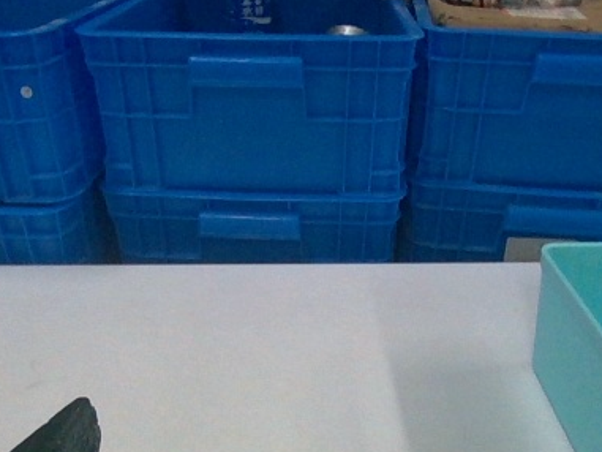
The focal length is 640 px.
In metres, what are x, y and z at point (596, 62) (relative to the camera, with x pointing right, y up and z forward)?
(0.271, 0.150, 0.591)

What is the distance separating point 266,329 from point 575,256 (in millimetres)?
248

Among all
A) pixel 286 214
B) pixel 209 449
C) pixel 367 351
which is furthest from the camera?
pixel 286 214

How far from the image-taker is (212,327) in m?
0.536

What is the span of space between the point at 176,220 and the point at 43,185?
0.132m

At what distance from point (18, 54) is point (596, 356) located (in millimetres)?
501

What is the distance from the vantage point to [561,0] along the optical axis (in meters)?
0.796

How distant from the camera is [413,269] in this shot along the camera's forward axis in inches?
24.28

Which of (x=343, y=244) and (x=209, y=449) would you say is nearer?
(x=209, y=449)

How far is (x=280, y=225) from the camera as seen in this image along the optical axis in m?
0.650

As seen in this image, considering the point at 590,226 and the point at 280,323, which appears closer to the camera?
the point at 280,323

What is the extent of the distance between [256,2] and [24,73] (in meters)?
0.401

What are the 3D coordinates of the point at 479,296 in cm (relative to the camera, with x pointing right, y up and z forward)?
(16.1, -6.4, 57.3)

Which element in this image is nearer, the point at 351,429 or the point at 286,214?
the point at 351,429

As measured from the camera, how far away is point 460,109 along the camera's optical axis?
64.0 cm

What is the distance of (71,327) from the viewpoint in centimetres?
53.8

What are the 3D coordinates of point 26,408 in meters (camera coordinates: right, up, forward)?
(-0.197, -0.131, 0.454)

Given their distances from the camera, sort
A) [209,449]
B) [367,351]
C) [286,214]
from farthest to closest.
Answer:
[286,214], [367,351], [209,449]

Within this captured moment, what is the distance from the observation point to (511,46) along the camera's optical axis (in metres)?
0.607

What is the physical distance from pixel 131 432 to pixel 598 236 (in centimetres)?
50.5

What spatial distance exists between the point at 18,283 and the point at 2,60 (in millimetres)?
200

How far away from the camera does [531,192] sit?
0.666 metres

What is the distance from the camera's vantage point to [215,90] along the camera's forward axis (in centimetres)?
60.3
